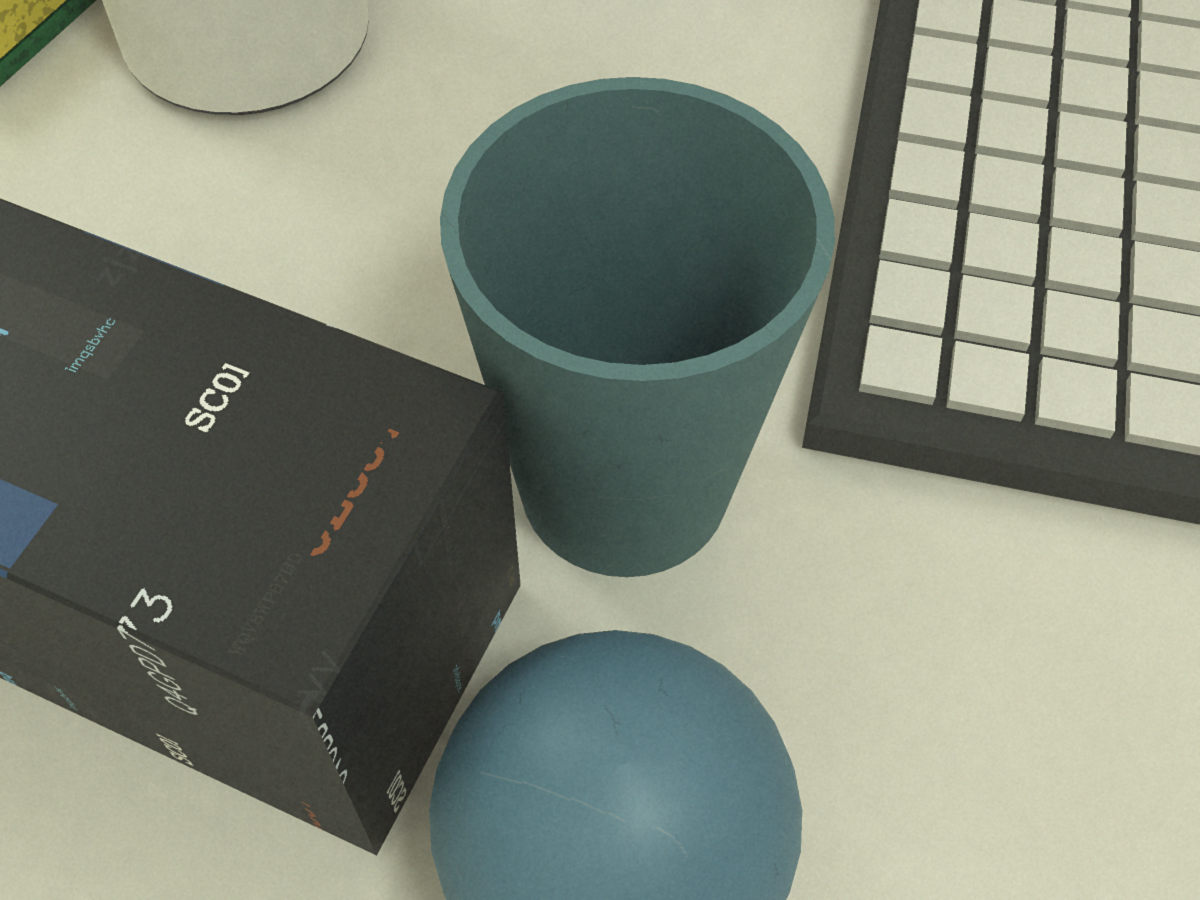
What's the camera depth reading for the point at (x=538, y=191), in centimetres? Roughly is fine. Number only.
26
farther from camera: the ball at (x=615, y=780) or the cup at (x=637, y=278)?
cup
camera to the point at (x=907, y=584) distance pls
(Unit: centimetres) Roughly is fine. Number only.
30
